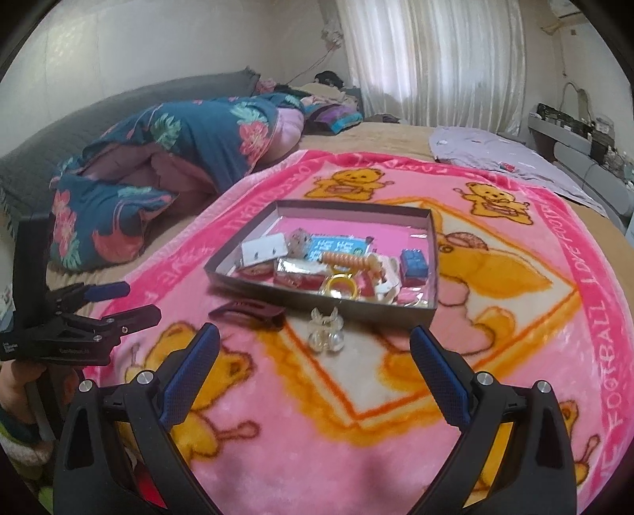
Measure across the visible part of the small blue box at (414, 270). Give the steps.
Physical size: about 4.8 cm
Opposite edges: (413, 249), (416, 286)
Apparent size = sqrt((416 - 413)^2 + (286 - 249)^2) = 37 px
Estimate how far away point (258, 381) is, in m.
0.212
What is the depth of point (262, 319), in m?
0.258
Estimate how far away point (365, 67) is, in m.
1.988
